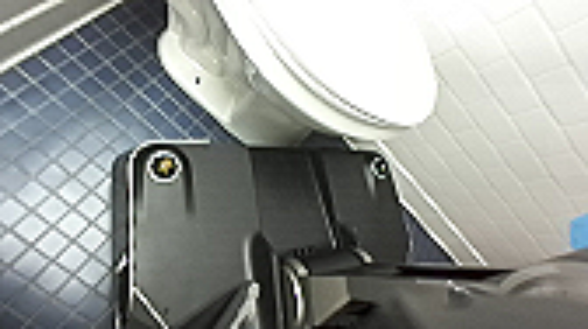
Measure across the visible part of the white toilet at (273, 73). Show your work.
Physical size: about 68.1 cm
Endpoints: (169, 73), (432, 73)
Apparent size = 432 - 169 = 263 px
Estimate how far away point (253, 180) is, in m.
0.681
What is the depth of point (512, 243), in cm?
113.7
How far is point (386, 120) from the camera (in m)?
0.602
